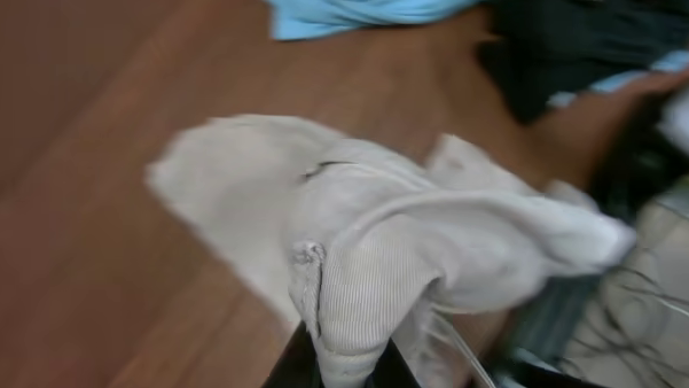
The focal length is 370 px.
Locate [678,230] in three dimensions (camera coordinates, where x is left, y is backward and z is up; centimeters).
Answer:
(-39.7, -43.8, -4.3)

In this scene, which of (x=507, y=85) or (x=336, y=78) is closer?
(x=507, y=85)

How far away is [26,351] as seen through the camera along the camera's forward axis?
500 mm

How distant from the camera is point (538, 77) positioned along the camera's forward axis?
1.730 feet

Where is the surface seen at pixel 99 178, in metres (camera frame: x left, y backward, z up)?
(0.384, -0.578, 0.024)

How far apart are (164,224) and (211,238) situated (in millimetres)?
78

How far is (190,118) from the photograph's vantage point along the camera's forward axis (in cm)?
59.3

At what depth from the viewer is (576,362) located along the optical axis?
1.352 feet

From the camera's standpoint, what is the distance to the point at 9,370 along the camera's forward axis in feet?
1.62

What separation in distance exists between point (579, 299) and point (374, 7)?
0.50m

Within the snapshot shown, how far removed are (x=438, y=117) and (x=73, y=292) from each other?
575 millimetres

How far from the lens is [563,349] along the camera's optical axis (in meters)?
0.42

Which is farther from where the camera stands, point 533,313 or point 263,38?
point 263,38

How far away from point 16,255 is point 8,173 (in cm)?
14.1

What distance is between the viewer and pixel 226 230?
1.711 ft

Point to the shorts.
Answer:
(435, 233)

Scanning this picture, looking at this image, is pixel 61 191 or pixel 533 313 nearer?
pixel 533 313

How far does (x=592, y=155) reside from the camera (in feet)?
1.61
